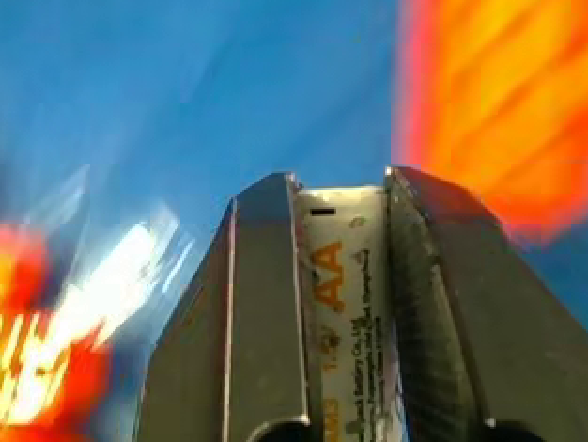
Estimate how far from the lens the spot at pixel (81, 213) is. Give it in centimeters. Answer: 17.2
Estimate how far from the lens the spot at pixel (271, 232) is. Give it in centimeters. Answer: 7.8
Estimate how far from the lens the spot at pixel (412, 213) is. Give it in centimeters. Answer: 8.3
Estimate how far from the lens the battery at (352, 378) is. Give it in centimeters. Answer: 9.2
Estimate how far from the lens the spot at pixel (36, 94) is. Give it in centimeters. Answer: 17.8
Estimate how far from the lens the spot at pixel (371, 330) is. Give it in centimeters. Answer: 9.3
